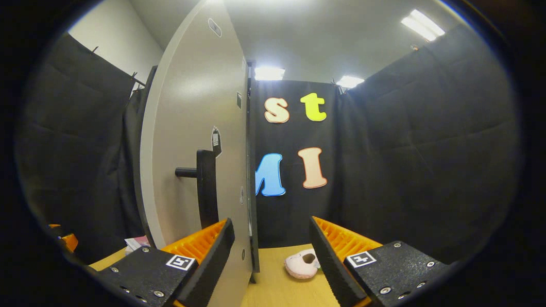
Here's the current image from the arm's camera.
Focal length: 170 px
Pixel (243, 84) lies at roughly 40.9 centimeters from the camera.
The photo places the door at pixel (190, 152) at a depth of 16.7 centimeters.
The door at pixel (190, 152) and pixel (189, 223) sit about 8.9 centimeters from each other.
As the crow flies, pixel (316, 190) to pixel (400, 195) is 50.9 centimeters.
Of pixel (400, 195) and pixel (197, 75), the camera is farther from pixel (400, 195).
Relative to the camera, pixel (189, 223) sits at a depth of 14.4 centimeters.
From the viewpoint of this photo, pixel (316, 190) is 95.8 centimeters away.
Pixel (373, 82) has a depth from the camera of 85.8 centimeters.
